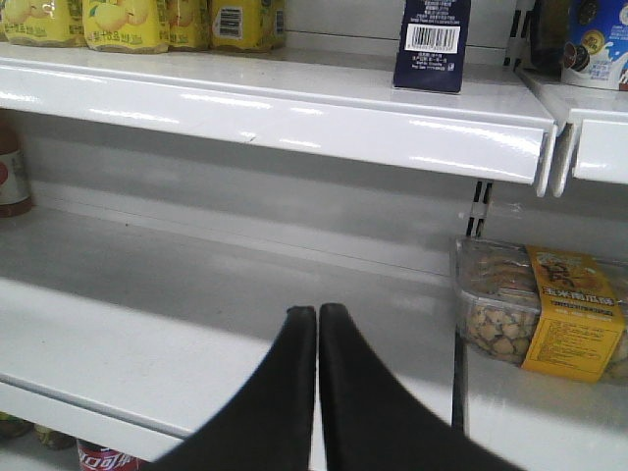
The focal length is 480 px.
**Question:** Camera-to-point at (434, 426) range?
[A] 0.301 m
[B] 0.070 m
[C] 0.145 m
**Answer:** [B]

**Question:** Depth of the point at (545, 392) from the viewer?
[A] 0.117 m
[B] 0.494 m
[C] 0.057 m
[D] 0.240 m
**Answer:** [B]

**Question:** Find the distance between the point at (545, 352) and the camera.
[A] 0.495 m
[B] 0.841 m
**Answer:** [A]

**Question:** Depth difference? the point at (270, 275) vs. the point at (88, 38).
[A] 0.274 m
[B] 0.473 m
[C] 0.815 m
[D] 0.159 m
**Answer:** [A]

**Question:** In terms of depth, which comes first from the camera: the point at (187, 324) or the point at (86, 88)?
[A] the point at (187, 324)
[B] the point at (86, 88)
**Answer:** [B]

